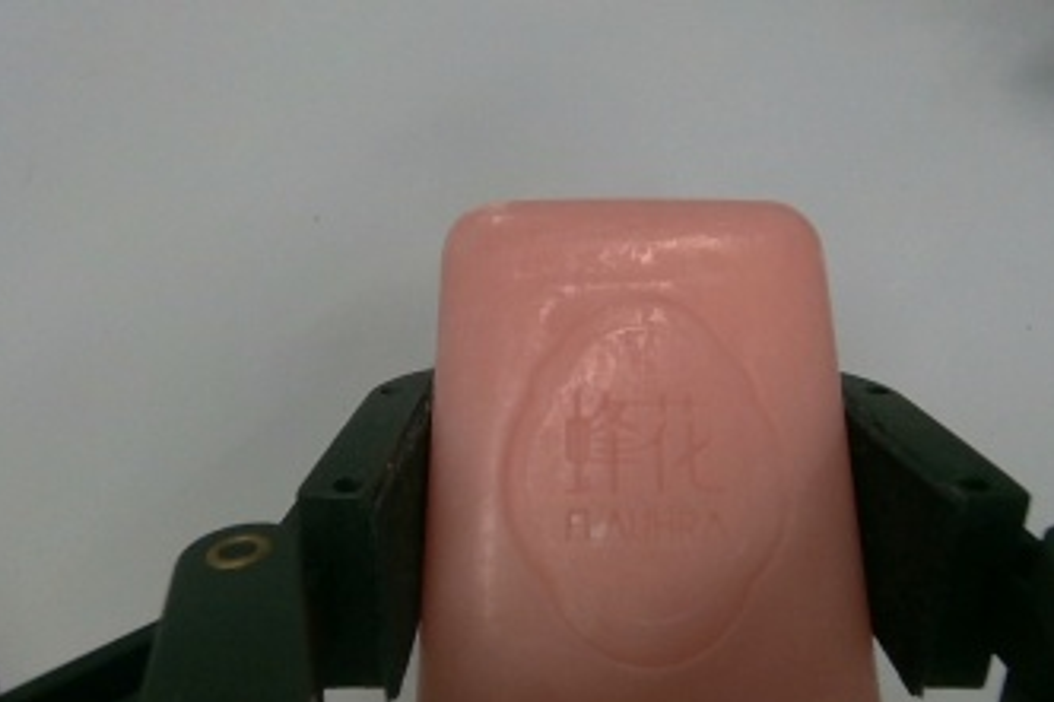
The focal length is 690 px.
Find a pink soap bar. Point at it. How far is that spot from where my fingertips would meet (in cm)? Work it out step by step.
Where the fingertips would meet: at (611, 427), depth ≈ 11.4 cm
Pink soap bar: at (649, 621), depth ≈ 7.3 cm
Ahead = object depth - fingertip depth = 7.3 - 11.4 = -4.1 cm
Right of the fingertips ≈ 0.1 cm
Down from the fingertips ≈ 1.8 cm
Straight-line distance = √(ahead² + right² + down²) = √((-4.1)² + 0.1² + 1.8²) = 4.5 cm
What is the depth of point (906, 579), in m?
0.074
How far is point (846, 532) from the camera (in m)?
0.079
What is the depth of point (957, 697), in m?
0.129
